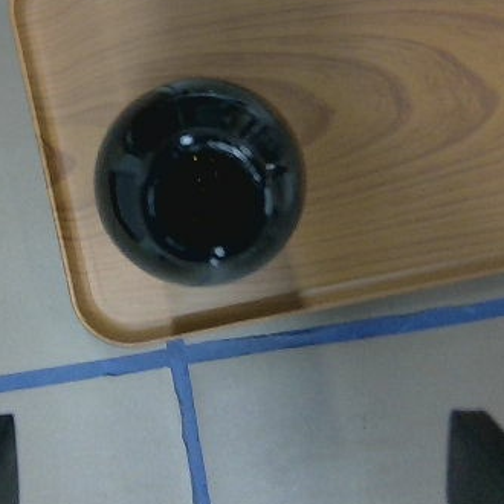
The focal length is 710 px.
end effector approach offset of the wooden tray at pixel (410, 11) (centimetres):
24
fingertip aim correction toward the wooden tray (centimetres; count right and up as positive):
[+12, +12]
